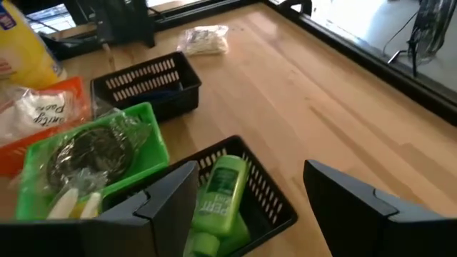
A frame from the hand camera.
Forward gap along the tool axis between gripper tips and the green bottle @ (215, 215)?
Around 6.8 centimeters to go.
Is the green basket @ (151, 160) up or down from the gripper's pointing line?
You'd move down.
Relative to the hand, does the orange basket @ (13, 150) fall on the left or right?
I'd say left.
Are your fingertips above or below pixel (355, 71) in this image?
The fingertips appear below pixel (355, 71) in the image.
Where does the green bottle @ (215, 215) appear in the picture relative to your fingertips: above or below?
In the picture, the green bottle @ (215, 215) is below the fingertips.
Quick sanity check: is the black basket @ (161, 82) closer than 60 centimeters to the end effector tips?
Yep.
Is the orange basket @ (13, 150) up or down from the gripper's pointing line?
Move the gripper down.
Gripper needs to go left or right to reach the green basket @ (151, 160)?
I'm going with left.
